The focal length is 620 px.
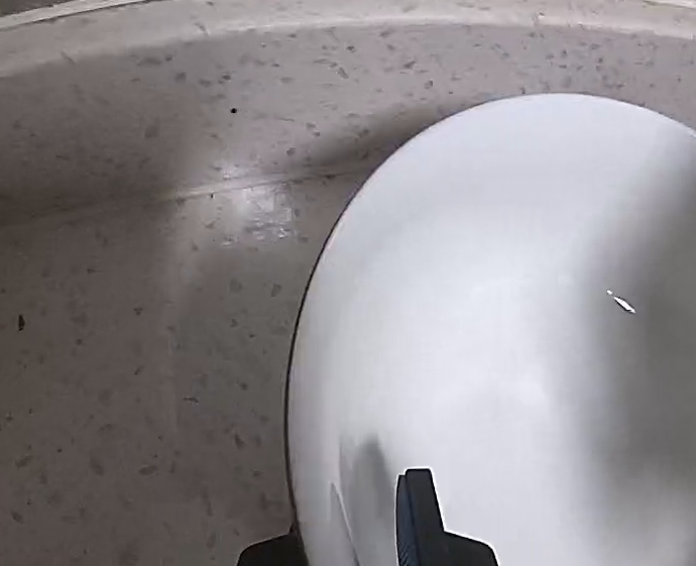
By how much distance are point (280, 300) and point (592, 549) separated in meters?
0.121

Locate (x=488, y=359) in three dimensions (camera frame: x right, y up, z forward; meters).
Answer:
(0.039, -0.021, 0.171)

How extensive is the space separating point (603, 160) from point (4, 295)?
18.4cm

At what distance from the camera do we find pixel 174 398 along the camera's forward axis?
172 mm

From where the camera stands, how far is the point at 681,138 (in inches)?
6.30

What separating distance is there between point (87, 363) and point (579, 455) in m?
0.148

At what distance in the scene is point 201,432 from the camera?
0.558 feet

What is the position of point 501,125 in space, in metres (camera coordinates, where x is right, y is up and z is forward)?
(0.037, 0.039, 0.147)

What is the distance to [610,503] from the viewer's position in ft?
0.549

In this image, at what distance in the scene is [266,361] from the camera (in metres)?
0.183

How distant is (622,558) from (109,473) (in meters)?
0.152

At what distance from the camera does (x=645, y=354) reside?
0.595 ft

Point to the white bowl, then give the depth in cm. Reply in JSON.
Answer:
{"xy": [587, 373], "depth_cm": 17.9}

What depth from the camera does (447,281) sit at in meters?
0.162

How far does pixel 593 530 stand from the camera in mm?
163
